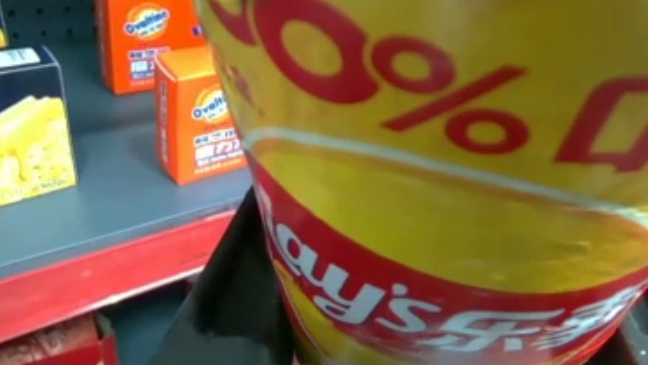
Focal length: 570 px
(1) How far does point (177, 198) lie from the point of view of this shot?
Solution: About 46.0 cm.
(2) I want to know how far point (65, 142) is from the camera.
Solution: That's 42.5 cm.
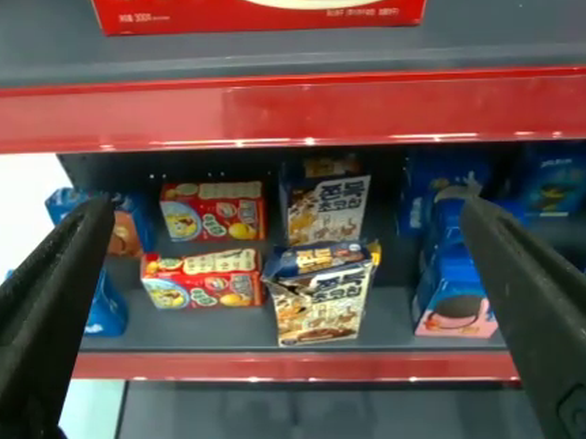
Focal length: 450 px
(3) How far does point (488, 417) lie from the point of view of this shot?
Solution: About 87.5 cm.
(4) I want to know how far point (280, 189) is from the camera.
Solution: That's 64.3 cm.
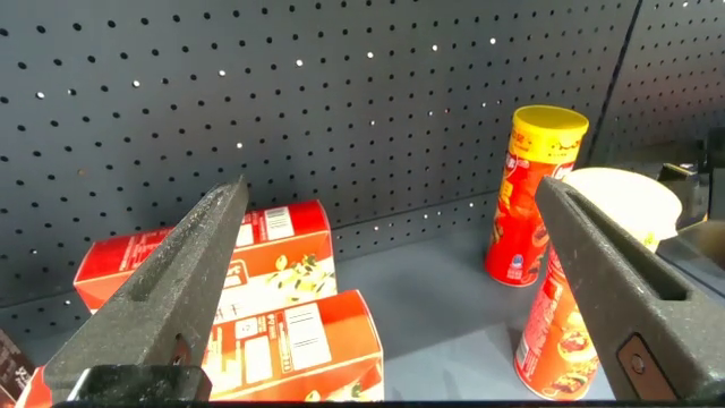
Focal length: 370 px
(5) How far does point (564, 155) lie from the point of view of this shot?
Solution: About 37.1 cm.
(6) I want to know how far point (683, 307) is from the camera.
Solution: That's 7.9 cm.
